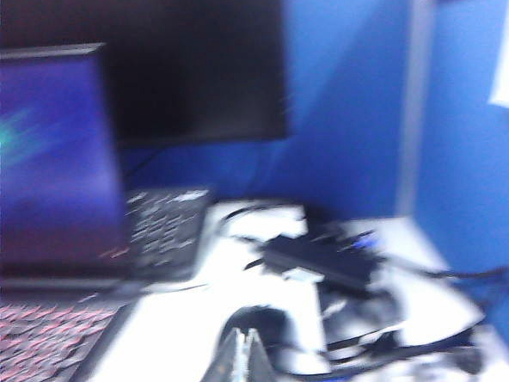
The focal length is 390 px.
the separate black keyboard at [167, 217] less than 20cm from the end effector fingertips
Write 1 for yes and 0 for no. -> 0
How big is the gap between the gripper tips and the larger dark monitor at [193, 52]? Roughly is fine. -> 42cm.
